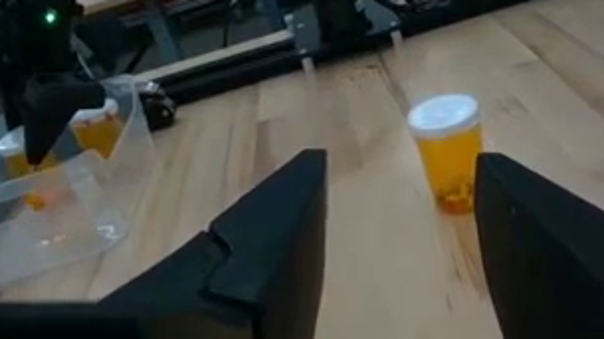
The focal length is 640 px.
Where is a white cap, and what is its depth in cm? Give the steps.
Pixel: (444, 115)
Edges: (408, 116), (478, 116)
Span in the image = 478 − 408 = 70 px
Physical span ≈ 4.5 cm
Depth = focal length × physical span ÷ span in the image = 640 × 4.5 ÷ 70 = 41.1 cm
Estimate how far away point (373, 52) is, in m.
0.754
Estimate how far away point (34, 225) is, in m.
0.484
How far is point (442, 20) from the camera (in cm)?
77.7
